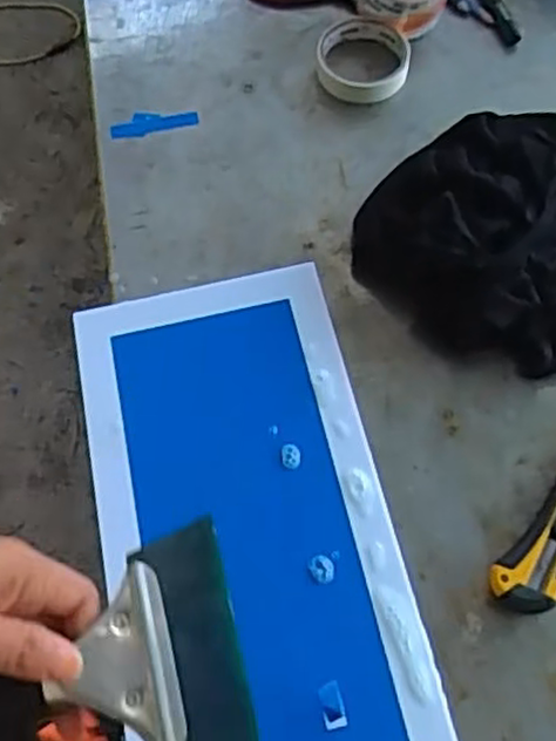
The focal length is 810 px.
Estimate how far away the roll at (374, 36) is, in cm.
76.6
